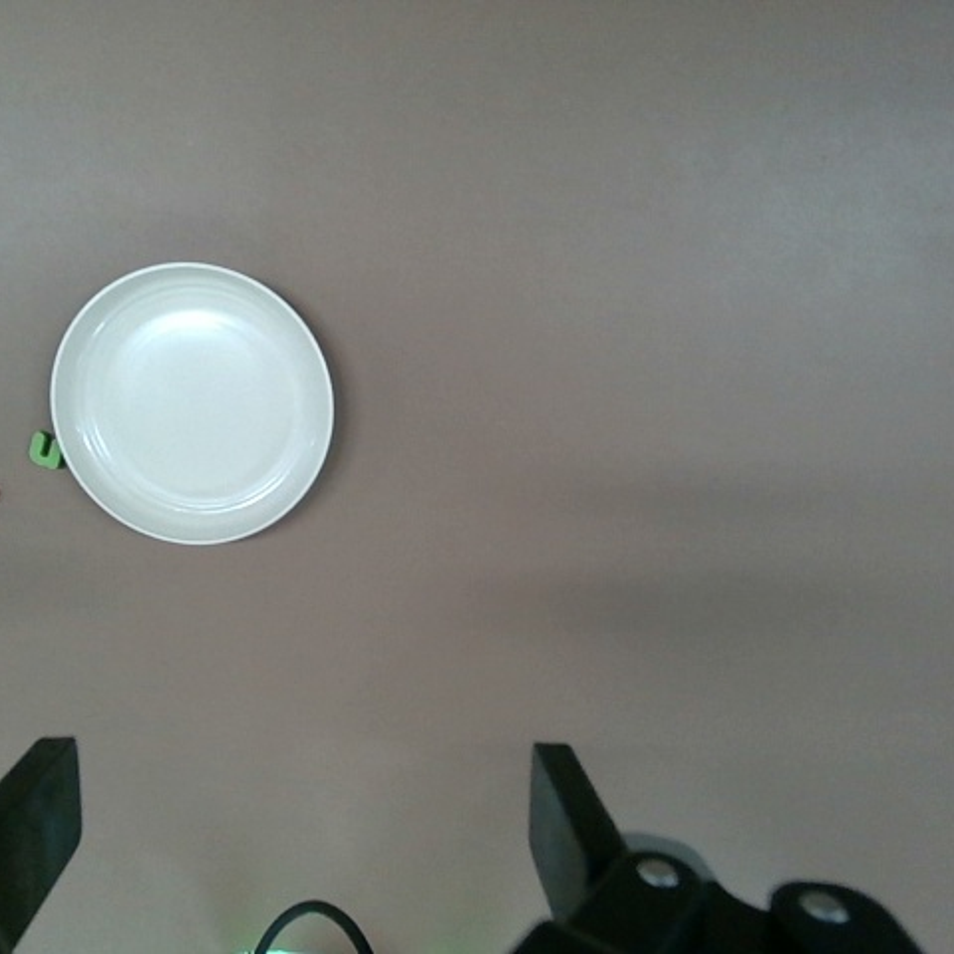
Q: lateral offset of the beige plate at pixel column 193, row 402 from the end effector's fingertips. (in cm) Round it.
left by 11

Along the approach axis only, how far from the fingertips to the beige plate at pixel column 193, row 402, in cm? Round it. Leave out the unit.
41

